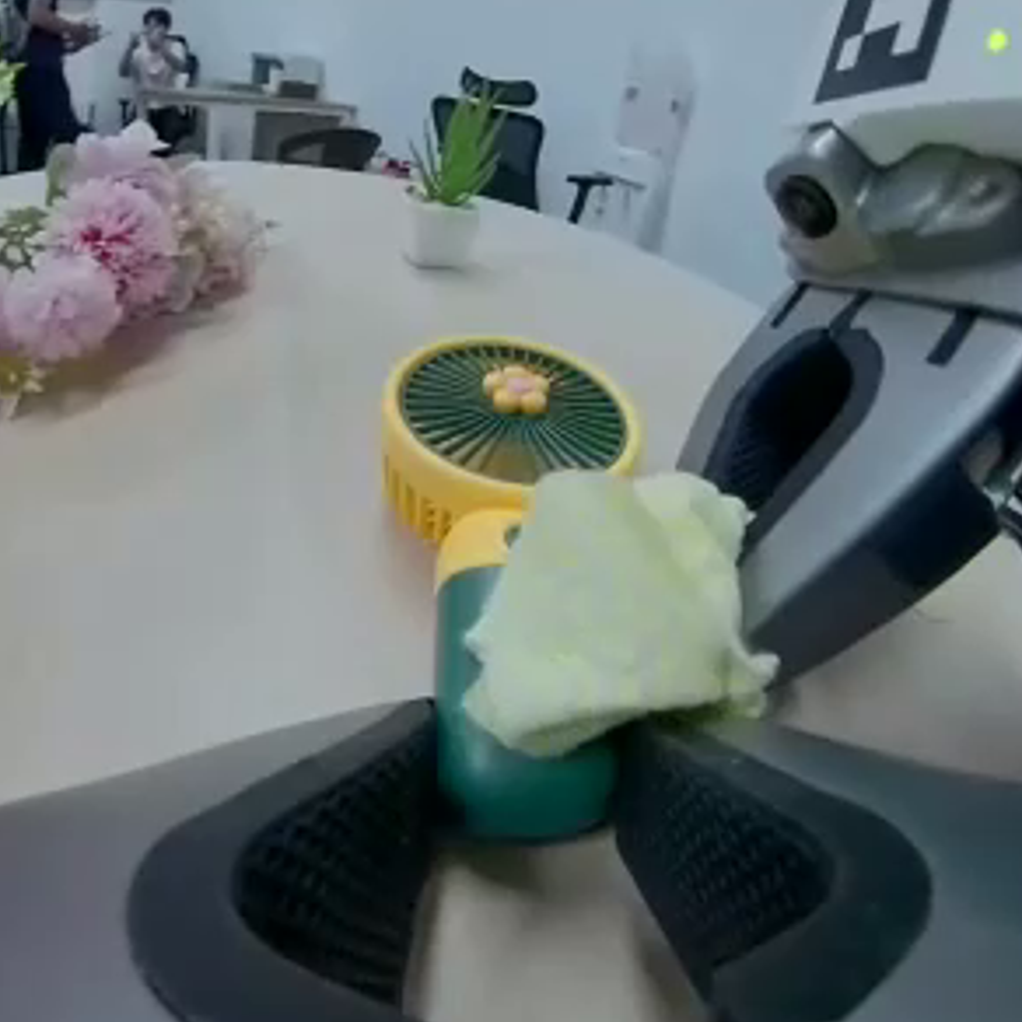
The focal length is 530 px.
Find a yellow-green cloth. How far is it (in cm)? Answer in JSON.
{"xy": [610, 621], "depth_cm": 8.5}
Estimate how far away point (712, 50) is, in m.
2.018
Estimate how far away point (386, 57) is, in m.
2.733
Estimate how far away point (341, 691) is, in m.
0.115
